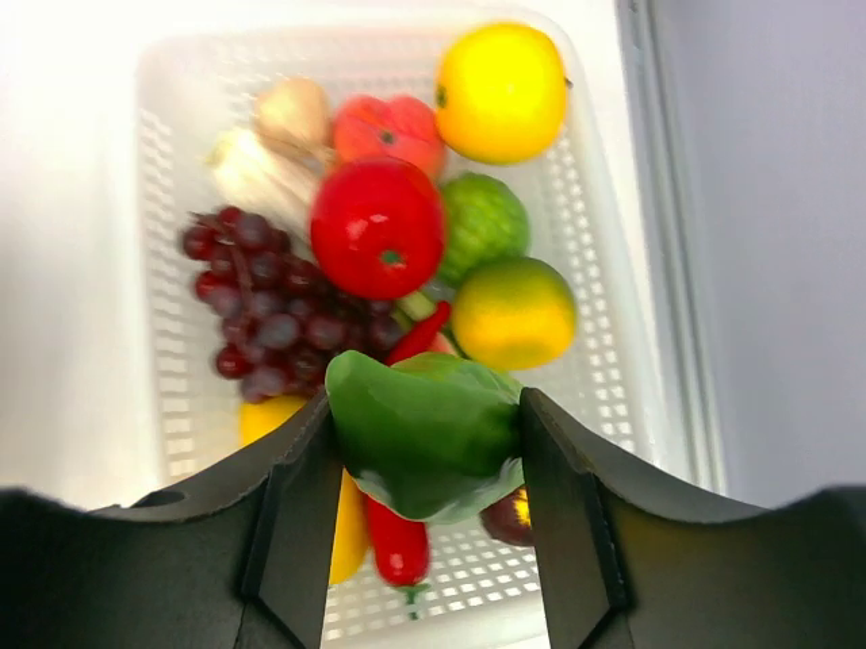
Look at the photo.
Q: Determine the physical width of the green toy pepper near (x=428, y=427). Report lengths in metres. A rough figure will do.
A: about 0.04 metres
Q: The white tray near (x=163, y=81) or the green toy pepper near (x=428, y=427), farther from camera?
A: the white tray
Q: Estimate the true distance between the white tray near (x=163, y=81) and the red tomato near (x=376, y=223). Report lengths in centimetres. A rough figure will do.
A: about 15 centimetres
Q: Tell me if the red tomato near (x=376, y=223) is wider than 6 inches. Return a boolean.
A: false
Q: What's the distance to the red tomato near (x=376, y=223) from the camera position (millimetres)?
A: about 266 millimetres
